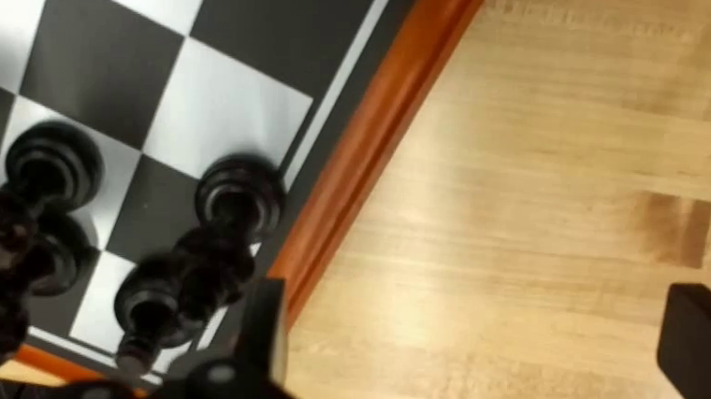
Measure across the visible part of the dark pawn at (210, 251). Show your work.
True span ≈ 7.5 cm
Edge pixels: (121, 369), (273, 168)
Apparent span = √((273 − 121)² + (369 − 168)²) = 252 px
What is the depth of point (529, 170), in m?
0.23
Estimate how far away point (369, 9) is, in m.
0.19
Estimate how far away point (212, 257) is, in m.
0.19
